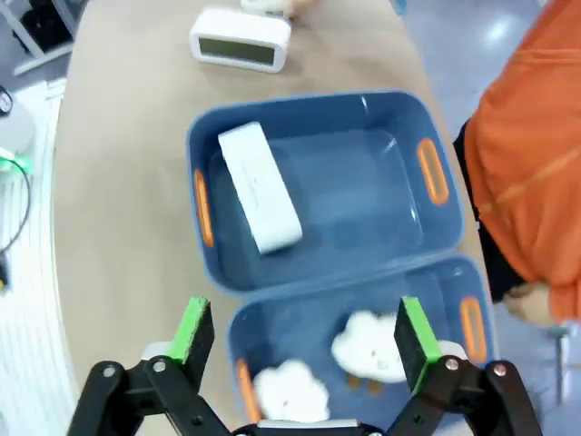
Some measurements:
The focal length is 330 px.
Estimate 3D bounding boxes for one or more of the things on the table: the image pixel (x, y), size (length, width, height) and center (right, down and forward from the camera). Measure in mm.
- white digital clock: [230, 37], [135, 57, 72], [-69, -249, 422] mm

